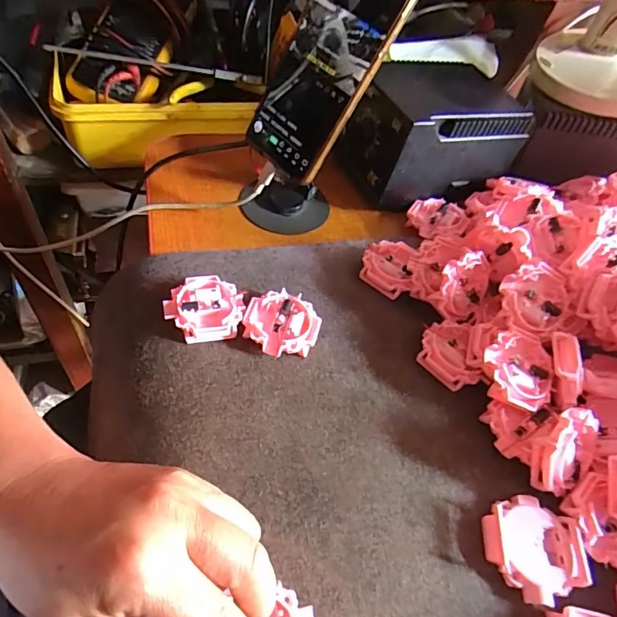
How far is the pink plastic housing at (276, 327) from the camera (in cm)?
32.6
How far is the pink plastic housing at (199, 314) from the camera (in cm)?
32.5
